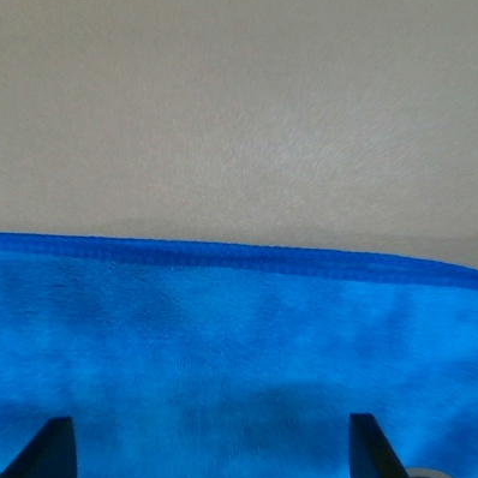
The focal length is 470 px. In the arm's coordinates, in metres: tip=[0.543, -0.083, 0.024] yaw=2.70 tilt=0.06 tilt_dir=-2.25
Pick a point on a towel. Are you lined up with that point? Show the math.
Towel: at (209, 368)
Where the gripper would land: (215, 400)
Offset right in the picture ≈ -0.002 m
Offset up in the picture ≈ 0.013 m
Picture right, in the arm's axes = (cos(yaw), sin(yaw)) = (cos(2.70), sin(2.70)) = (-0.904, 0.427)
Picture up, in the arm's axes = (-sin(yaw), cos(yaw)) = (-0.427, -0.904)
Move = offset right · picture right + offset up · picture up = -0.002 · (-0.904, 0.427) + 0.013 · (-0.427, -0.904) = (-0.004, -0.013) m
Target = tip + move = (0.543, -0.083) + (-0.004, -0.013) = (0.539, -0.096) m
Length of the move = √((-0.004)² + (-0.013)²) = 0.014 m
Lined up (within 0.02 m)? 0.014 < 0.02, so yes
